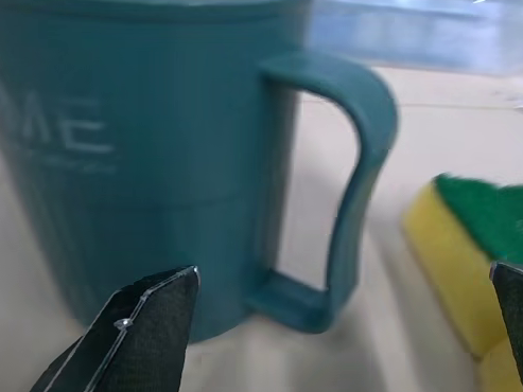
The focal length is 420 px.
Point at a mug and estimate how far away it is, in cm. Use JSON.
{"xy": [139, 112], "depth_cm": 7.9}
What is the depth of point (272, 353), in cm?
12.5
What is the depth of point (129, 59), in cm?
7.3
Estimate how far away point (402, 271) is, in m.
0.16
